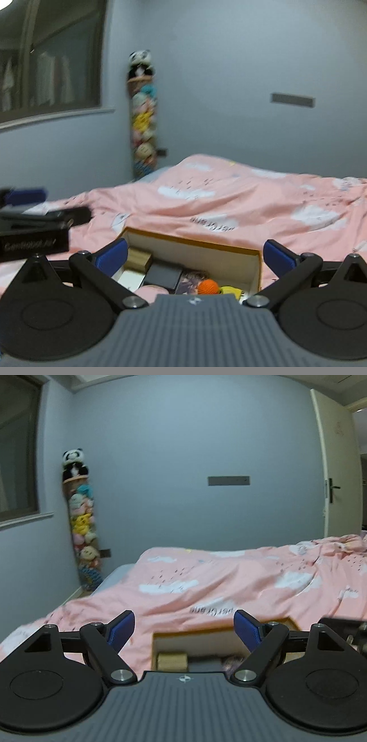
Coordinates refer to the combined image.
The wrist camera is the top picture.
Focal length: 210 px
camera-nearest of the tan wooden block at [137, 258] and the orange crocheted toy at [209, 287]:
the orange crocheted toy
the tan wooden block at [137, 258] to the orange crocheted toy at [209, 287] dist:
172 mm
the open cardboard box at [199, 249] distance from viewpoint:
433 mm
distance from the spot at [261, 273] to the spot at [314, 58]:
2070 mm
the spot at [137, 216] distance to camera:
639 mm
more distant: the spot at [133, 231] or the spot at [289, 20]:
the spot at [289, 20]
